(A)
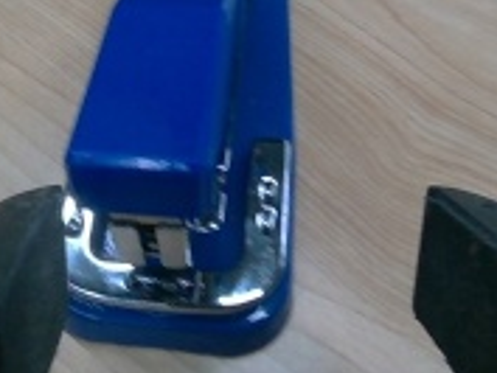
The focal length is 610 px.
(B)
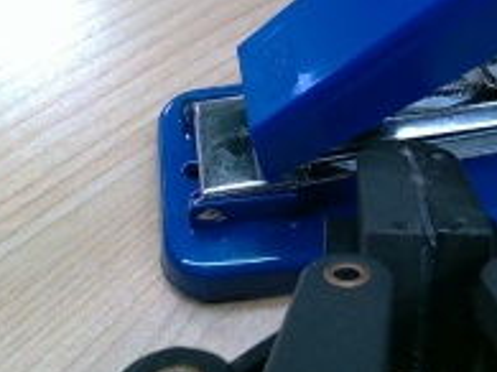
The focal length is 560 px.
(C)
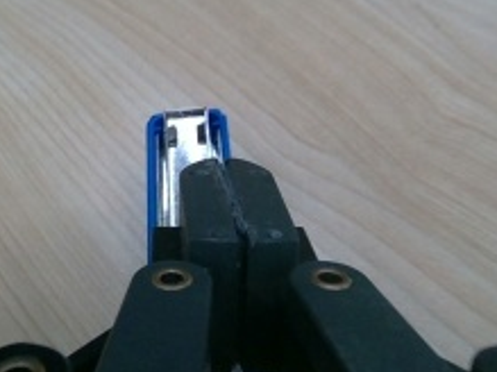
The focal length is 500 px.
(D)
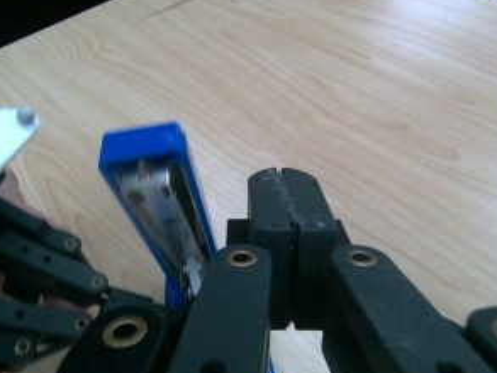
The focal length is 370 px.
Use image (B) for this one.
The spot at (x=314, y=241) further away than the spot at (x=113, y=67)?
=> nope
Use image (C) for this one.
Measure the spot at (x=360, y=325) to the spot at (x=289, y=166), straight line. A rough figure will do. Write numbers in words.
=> one hundred twenty-six millimetres
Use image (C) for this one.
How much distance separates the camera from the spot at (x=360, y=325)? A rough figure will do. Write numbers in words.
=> sixty-five millimetres
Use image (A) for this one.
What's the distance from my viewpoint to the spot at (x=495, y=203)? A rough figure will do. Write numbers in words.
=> ninety-six millimetres
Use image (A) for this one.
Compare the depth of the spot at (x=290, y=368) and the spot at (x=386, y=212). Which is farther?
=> the spot at (x=386, y=212)
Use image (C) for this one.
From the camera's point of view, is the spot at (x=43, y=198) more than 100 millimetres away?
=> yep
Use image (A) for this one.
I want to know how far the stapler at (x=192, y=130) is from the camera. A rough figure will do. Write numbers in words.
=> ninety-nine millimetres
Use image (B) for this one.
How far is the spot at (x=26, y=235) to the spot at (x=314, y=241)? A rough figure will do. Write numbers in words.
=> sixty-one millimetres
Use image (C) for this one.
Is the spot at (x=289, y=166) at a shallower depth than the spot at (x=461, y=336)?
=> nope
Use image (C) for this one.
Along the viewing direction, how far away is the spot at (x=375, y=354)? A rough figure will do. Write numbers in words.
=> sixty millimetres
